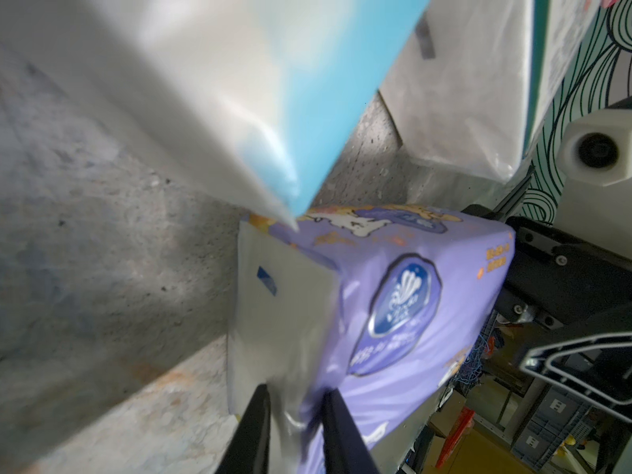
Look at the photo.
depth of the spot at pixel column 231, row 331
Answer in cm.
about 10.6 centimetres

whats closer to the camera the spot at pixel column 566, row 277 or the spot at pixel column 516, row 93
the spot at pixel column 516, row 93

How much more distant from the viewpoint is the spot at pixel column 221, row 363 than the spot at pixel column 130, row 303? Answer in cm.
about 3.5 centimetres

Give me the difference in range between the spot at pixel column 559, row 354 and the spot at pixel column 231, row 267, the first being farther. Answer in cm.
about 4.5 centimetres

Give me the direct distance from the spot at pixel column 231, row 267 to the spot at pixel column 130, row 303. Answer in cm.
about 3.5 centimetres

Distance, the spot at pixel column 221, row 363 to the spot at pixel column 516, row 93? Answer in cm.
about 14.9 centimetres

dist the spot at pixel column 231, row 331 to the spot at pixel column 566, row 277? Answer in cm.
about 22.6 centimetres

